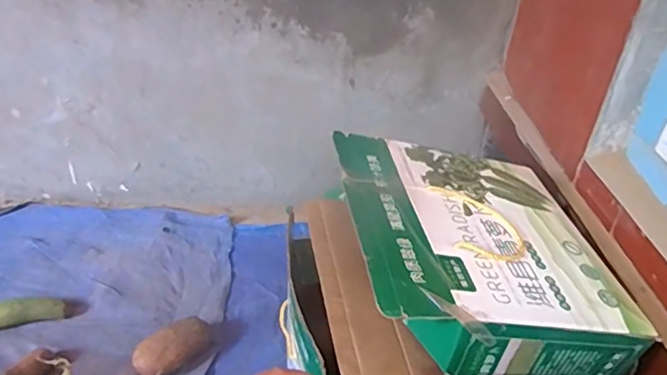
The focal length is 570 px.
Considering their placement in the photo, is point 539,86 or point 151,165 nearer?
point 539,86

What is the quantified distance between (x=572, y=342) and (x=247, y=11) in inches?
36.59

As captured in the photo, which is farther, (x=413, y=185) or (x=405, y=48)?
(x=405, y=48)

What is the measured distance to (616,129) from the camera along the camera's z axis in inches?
35.83

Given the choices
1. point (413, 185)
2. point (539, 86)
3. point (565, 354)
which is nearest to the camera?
point (565, 354)

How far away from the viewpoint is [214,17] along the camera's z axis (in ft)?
4.046

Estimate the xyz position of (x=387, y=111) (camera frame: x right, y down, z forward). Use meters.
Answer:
(0.129, -0.183, 1.379)

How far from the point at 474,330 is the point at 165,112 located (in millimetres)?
975

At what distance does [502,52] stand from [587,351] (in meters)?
0.832

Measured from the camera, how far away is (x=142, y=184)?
1417 millimetres

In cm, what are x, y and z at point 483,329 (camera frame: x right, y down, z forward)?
(15.7, 14.9, 59.5)

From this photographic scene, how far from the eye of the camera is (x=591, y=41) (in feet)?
3.108

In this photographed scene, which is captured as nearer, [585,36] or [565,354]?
[565,354]

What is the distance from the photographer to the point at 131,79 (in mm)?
1284

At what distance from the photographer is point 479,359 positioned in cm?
61.8

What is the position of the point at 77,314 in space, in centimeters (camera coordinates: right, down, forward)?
(-51.0, 25.3, 112.1)

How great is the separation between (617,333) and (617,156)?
36.7cm

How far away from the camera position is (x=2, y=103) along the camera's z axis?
4.207ft

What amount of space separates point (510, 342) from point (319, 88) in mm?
852

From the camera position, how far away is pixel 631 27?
32.32 inches

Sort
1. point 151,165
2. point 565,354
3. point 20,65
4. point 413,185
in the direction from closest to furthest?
point 565,354
point 413,185
point 20,65
point 151,165

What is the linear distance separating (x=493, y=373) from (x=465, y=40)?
86.2 cm

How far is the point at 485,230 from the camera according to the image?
2.428 ft
